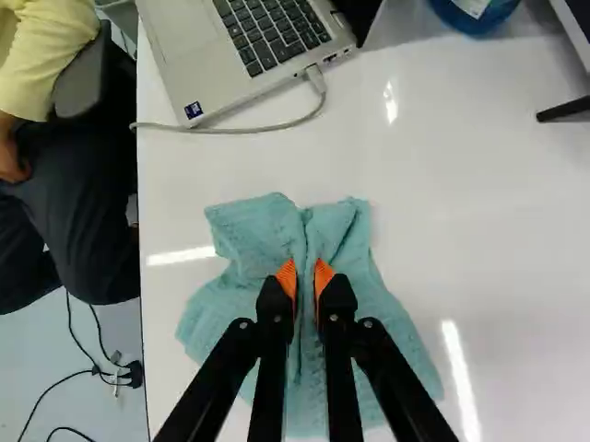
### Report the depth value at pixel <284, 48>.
253 millimeters

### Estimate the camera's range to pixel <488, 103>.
234 millimeters

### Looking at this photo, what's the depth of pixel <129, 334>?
1026 millimeters

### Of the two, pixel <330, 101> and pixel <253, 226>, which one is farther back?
Pixel <330, 101>

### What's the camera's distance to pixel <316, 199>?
232 millimeters

